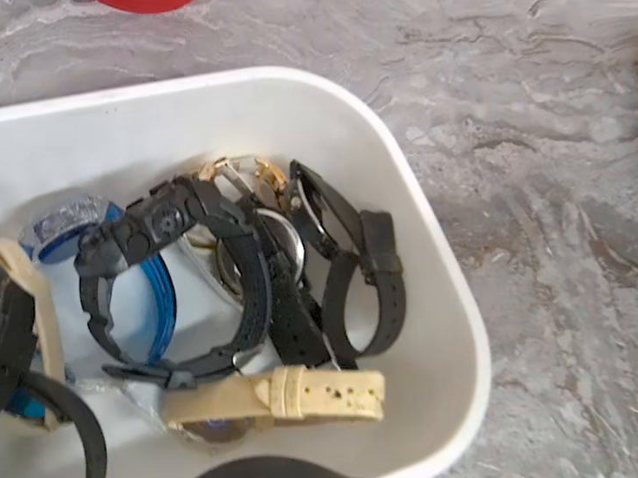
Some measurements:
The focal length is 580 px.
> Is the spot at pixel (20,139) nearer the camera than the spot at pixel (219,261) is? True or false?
True
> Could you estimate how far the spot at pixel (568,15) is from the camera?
Close to 17.6 inches.
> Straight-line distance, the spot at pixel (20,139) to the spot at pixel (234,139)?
That's roughly 3.6 inches.
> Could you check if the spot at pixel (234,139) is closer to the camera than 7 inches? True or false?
False
